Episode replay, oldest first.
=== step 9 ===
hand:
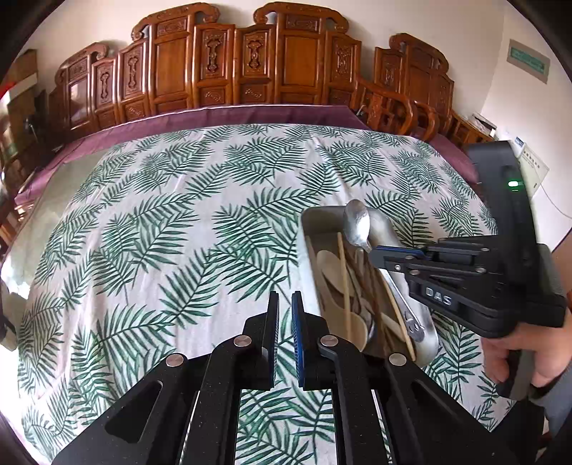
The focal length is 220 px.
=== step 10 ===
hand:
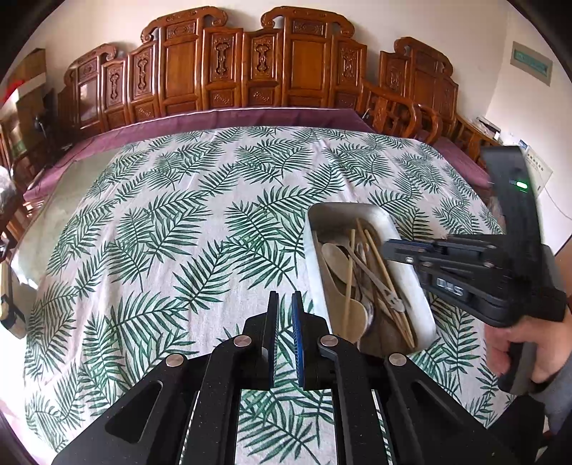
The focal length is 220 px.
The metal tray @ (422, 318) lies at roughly 20.7 centimeters from the camera.
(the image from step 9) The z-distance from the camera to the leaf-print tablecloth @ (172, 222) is 29.9 centimeters.
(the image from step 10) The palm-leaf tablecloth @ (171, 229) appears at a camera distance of 30.9 centimeters.
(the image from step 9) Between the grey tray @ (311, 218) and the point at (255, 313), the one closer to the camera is the point at (255, 313).
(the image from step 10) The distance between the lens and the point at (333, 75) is 94.1 centimeters.
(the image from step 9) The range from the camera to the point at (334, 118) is 91.1 centimeters.
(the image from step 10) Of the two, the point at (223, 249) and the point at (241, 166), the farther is the point at (241, 166).
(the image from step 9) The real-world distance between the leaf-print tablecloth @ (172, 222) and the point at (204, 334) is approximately 17.8 centimeters.
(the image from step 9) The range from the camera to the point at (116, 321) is 19.8 centimeters.
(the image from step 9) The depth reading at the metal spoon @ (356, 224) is 26.9 centimeters.
